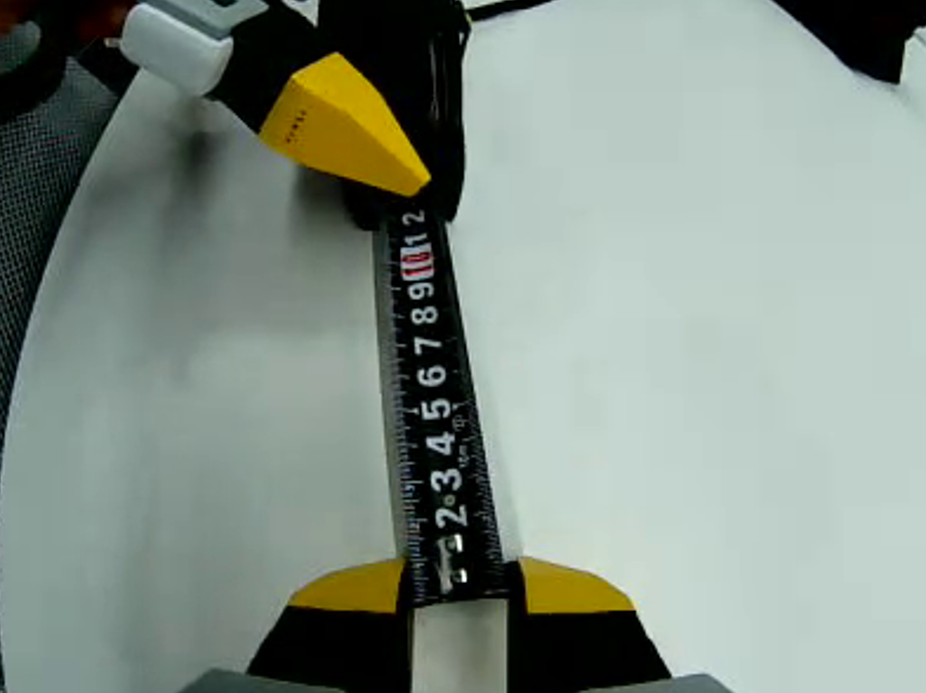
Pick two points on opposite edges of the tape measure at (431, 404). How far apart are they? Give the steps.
True span ≈ 2.2 cm
Opposite edges: (387, 412), (473, 398)
Span in the image = √((473 - 387)² + (412 - 398)²) = 87 px
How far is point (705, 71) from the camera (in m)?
0.228
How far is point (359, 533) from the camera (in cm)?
12.9
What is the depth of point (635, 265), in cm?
16.9
